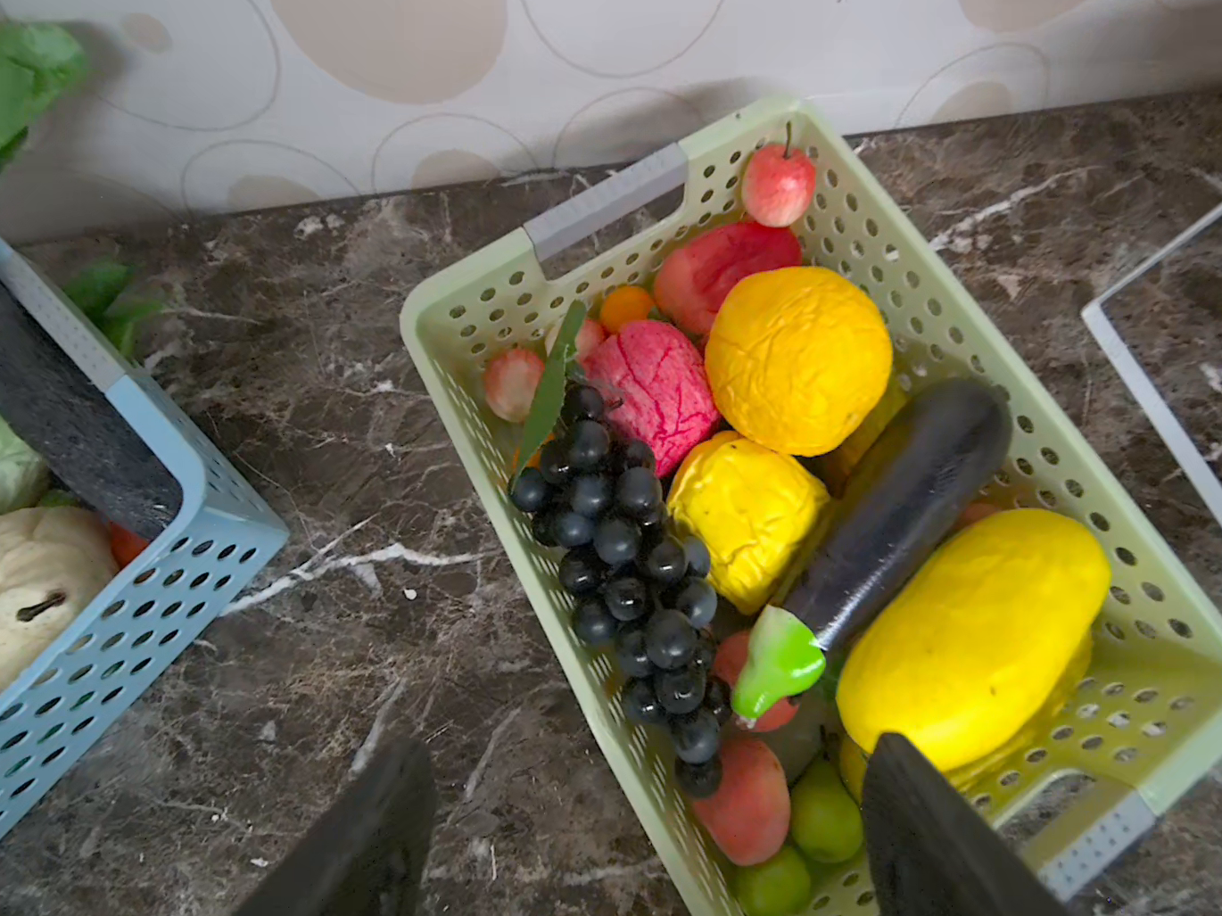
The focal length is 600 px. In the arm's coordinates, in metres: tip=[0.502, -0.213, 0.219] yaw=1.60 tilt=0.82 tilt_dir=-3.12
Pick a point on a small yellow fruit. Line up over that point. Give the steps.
Small yellow fruit: pixel (797, 349)
Spot straight below the gripper: (635, 716)
Offset right in the image ≈ 0.059 m
Offset up in the image ≈ 0.117 m
Image right, in the arm's axes = (cos(yaw), sin(yaw)) = (cos(1.60), sin(1.60)) = (-0.029, 1.000)
Image up, in the arm's axes = (-sin(yaw), cos(yaw)) = (-1.000, -0.029)
Move = offset right · image right + offset up · image up = 0.059 · (-0.029, 1.000) + 0.117 · (-1.000, -0.029) = (-0.119, 0.056) m
New position = tip + move = (0.502, -0.213) + (-0.119, 0.056) = (0.383, -0.157) m
Distance to move = √((-0.119)² + 0.056²) = 0.132 m
Lined up before moving (within 0.02 m)? 0.132 ≥ 0.02, so no
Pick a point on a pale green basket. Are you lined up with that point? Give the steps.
Pale green basket: pixel (1160, 709)
Spot straight below the gripper: (635, 716)
Offset right in the image ≈ 0.199 m
Offset up in the image ≈ 0.000 m
Image right, in the arm's axes = (cos(yaw), sin(yaw)) = (cos(1.60), sin(1.60)) = (-0.029, 1.000)
Image up, in the arm's axes = (-sin(yaw), cos(yaw)) = (-1.000, -0.029)
Move = offset right · image right + offset up · image up = 0.199 · (-0.029, 1.000) + 0.000 · (-1.000, -0.029) = (-0.006, 0.199) m
New position = tip + move = (0.502, -0.213) + (-0.006, 0.199) = (0.496, -0.014) m
Distance to move = √((-0.006)² + 0.199²) = 0.199 m
Lined up (within 0.02 m)? 0.199 ≥ 0.02, so no
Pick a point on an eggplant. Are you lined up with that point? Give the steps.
Eggplant: pixel (940, 449)
Spot straight below the gripper: (635, 716)
Offset right in the image ≈ 0.120 m
Offset up in the image ≈ 0.090 m
Image right, in the arm's axes = (cos(yaw), sin(yaw)) = (cos(1.60), sin(1.60)) = (-0.029, 1.000)
Image up, in the arm's axes = (-sin(yaw), cos(yaw)) = (-1.000, -0.029)
Move = offset right · image right + offset up · image up = 0.120 · (-0.029, 1.000) + 0.090 · (-1.000, -0.029) = (-0.093, 0.117) m
New position = tip + move = (0.502, -0.213) + (-0.093, 0.117) = (0.409, -0.096) m
Distance to move = √((-0.093)² + 0.117²) = 0.149 m
Lined up (within 0.02 m)? 0.149 ≥ 0.02, so no
